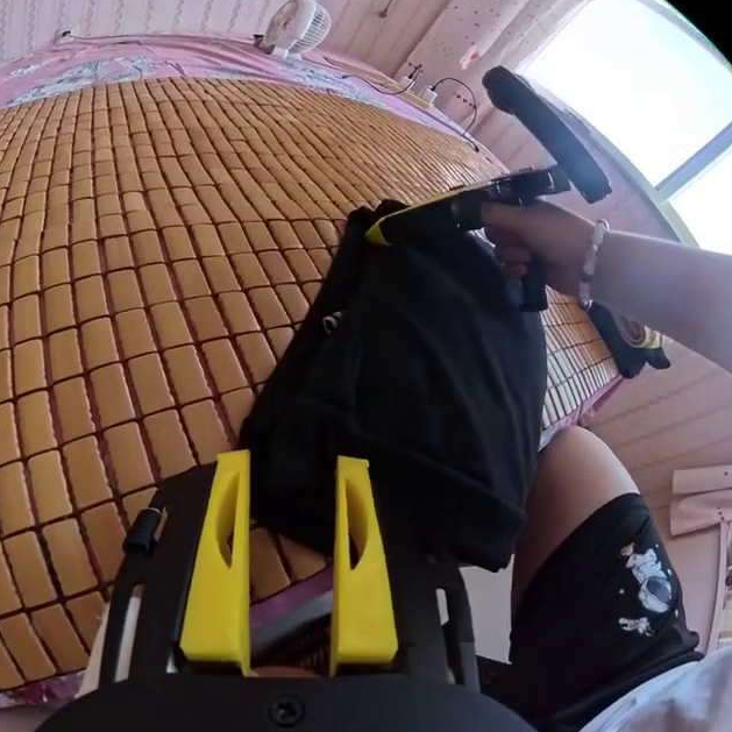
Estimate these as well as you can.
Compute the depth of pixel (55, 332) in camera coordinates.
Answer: 15.7 cm
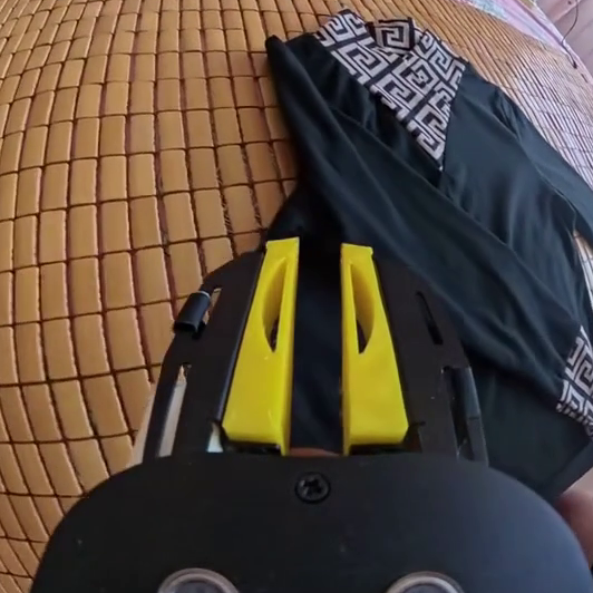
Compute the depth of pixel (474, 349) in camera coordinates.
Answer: 24.6 cm
